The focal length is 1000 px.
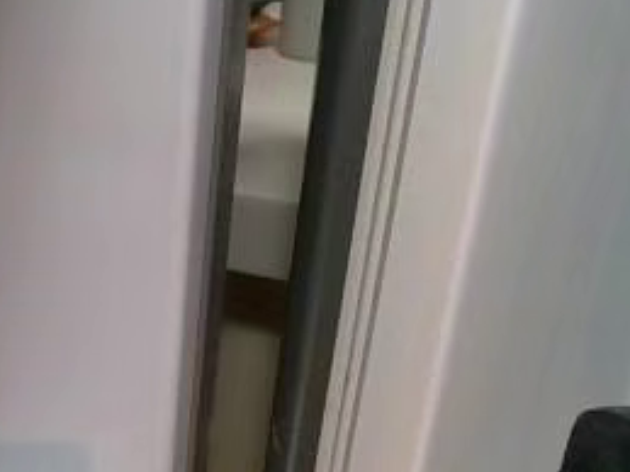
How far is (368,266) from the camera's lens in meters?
0.275

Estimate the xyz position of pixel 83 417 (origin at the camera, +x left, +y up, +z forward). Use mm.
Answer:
(74, -58, 308)

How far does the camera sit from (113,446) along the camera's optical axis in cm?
30.9

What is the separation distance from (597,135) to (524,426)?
78mm

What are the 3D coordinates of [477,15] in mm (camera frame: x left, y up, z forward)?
(-39, 53, 255)

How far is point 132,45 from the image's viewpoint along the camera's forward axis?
0.265 meters

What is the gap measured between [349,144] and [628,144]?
0.221ft

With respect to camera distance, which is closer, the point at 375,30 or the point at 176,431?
the point at 375,30

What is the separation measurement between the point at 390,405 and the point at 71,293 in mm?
100

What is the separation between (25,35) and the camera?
0.889 ft

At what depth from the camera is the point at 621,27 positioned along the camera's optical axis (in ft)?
0.792

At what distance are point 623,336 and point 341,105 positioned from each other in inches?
3.55

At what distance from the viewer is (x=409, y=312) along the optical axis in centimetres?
28.0

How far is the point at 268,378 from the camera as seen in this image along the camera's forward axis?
306mm

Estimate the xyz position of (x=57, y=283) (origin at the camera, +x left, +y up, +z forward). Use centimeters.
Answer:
(7.8, -1.4, 29.4)

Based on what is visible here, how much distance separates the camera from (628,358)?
0.246 m

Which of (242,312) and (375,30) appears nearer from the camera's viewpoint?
(375,30)

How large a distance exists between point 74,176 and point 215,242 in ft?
0.147

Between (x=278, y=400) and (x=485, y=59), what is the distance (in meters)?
0.114

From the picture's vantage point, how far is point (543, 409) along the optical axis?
26.5cm
